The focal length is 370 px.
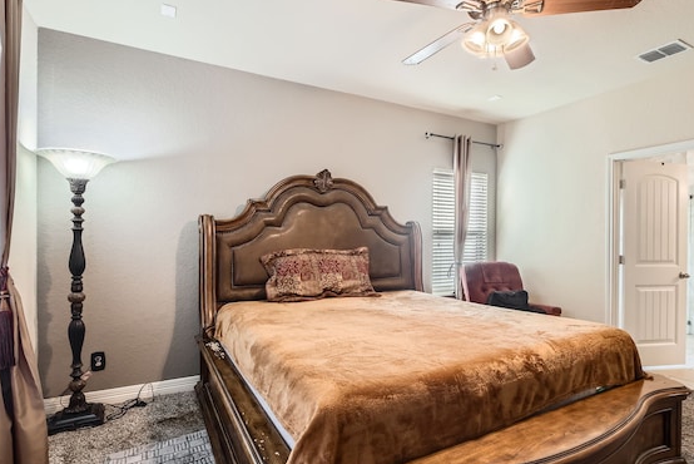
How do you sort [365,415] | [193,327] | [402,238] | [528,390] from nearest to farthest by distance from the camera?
[365,415] → [528,390] → [193,327] → [402,238]

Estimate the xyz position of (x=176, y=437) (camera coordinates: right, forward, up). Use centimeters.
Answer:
(-110, 236, -132)

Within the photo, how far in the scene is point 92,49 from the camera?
112 inches

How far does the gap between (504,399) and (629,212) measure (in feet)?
10.6

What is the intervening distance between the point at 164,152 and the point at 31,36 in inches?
41.8

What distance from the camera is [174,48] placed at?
2979 mm

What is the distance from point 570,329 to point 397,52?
2.38m

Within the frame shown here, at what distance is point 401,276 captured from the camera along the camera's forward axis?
3848 millimetres

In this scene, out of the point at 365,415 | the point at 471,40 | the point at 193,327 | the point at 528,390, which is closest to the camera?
the point at 365,415

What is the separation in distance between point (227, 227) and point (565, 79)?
133 inches

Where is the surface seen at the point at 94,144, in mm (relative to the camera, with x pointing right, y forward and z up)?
(-1922, 2849, 660)

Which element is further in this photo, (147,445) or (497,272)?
(497,272)

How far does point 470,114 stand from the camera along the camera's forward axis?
14.7 ft

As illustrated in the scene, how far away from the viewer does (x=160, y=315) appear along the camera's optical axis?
3.02 m

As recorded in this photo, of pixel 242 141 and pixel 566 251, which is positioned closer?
pixel 242 141

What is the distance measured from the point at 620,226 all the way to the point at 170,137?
4336mm

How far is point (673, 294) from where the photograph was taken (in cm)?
368

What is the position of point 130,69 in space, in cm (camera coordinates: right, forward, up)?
(-171, 297, 128)

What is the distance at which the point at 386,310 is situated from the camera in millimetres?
2582

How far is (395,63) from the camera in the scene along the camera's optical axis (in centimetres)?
319

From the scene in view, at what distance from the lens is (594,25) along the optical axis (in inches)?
99.9

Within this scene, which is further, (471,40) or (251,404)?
(471,40)

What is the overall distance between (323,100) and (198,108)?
47.4 inches
